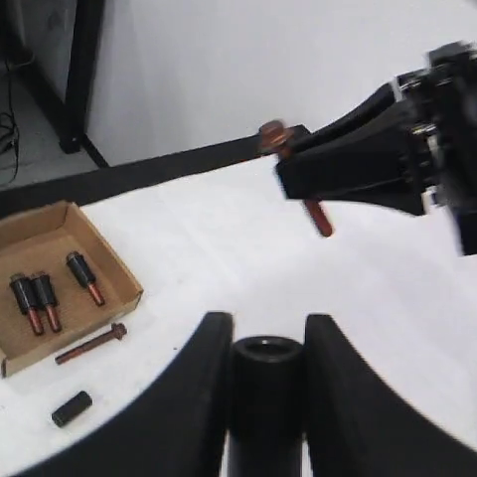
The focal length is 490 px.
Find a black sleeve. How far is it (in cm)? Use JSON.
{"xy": [266, 397], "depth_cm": 10.3}
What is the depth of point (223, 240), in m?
0.687
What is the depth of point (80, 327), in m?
0.501
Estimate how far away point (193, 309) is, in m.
0.595
